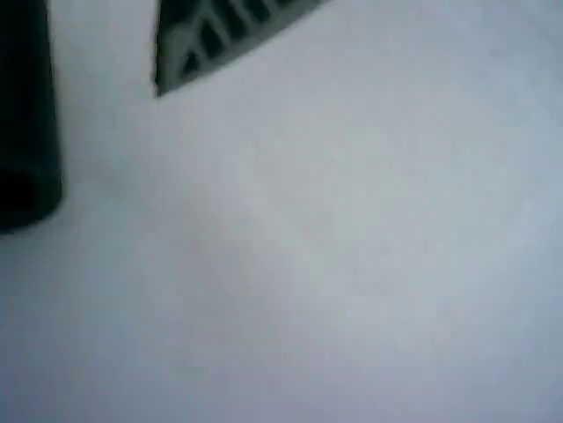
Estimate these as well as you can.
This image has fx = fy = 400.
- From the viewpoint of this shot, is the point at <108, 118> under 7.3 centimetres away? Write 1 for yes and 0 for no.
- 0
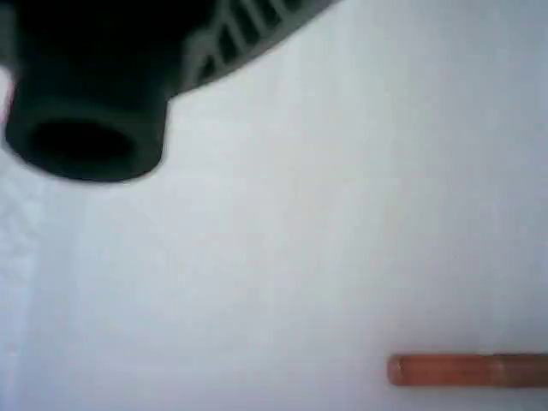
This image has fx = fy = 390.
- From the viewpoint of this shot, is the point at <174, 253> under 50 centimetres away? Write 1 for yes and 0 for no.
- 1
